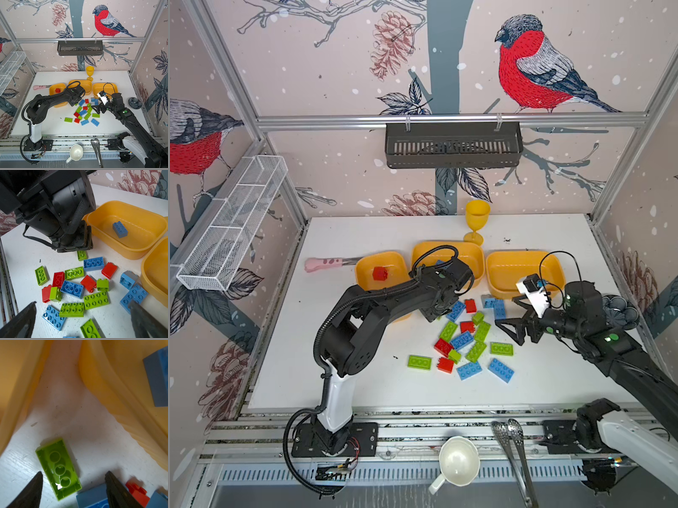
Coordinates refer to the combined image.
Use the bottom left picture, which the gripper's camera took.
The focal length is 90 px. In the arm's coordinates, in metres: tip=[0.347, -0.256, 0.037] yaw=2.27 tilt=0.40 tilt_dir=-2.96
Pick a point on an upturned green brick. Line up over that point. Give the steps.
Upturned green brick: pixel (59, 469)
Going straight down, the gripper lands at: (69, 464)
Gap right in the picture: about -0.012 m
Gap up in the picture: about -0.004 m
Picture right, in the arm's axes = (cos(yaw), sin(yaw)) = (cos(2.27), sin(2.27)) = (-0.644, 0.765)
Picture up, in the arm's axes = (-sin(yaw), cos(yaw)) = (-0.765, -0.644)
Move = gap right * picture right + gap up * picture up = -0.012 * (-0.644, 0.765) + (-0.004) * (-0.765, -0.644) = (0.011, -0.007) m
Goal = tip + move = (0.347, -0.256) + (0.011, -0.007) = (0.358, -0.263) m
Length of the move = sqrt(0.011^2 + (-0.007)^2) = 0.013 m
Lined up already (within 0.02 m)? 0.013 < 0.02, so yes
